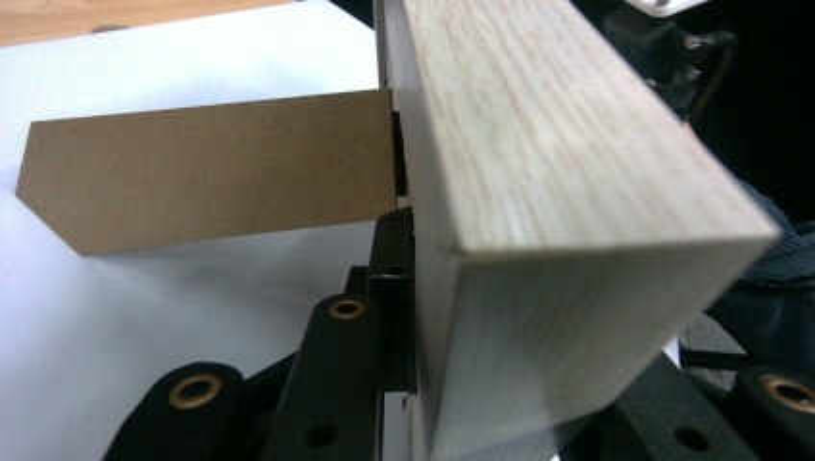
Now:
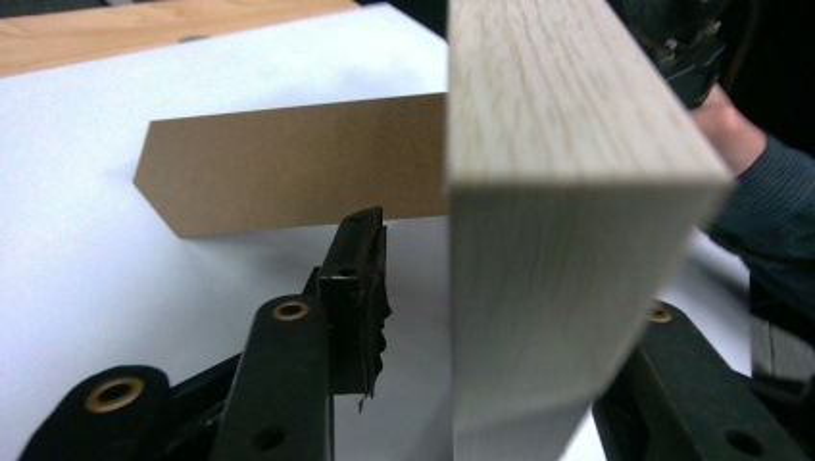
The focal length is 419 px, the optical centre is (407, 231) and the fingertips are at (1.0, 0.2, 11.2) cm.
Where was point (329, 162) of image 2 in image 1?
[255, 166]
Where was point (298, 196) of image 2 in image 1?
[222, 204]
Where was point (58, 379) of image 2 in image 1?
out of view
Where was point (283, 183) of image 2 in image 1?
[203, 190]
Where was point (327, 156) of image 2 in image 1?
[252, 160]
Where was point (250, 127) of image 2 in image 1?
[159, 128]
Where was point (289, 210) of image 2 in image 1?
[212, 220]
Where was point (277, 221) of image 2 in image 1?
[199, 233]
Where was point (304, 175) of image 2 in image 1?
[227, 181]
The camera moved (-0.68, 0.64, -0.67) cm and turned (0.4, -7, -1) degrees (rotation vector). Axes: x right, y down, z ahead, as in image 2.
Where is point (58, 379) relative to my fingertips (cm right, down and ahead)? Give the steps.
Same point in image 1: out of view, so can't triangulate
Depth by eye ≈ 16.5 cm
Right of the camera ≈ -13.9 cm
Down from the camera ≈ 5.9 cm
Offset = (right, down, depth) − fingertips = (-13.9, 5.9, 16.5) − (1.0, 0.2, 11.2) = (-14.9, 5.7, 5.3) cm
If I closed now, would that point be between the fingertips? no
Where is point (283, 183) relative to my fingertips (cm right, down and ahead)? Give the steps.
Same point in image 1: (203, 190)
Lens distortion: small
With the camera's turn undone = (203, 190) rotated by (-0.4, 7, 1) degrees = (264, 192)
Disparity in x = 264 − 283 = -19 px
Pixels from centre = 264 − 407 = -143 px
Depth = (focal length × move right − pixels from centre × move ahead) / disparity = (419 × (-0.68) − (-143) × (-0.67)) / (-19) = (-284.92 − 95.81) / (-19) = -380.73 / (-19) = 20.0 cm
Right of the camera = (x − centre x) × depth / focal length = (283 − 407) × 20.0 / 419 = -5.9 cm
Down from the camera = (y − centre y) × depth / focal length = (183 − 231) × 20.0 / 419 = -2.3 cm
Offset = (right, down, depth) − fingertips = (-5.9, -2.3, 20.0) − (1.0, 0.2, 11.2) = (-6.9, -2.5, 8.8) cm
If I closed now, would that point be between the fingertips? no
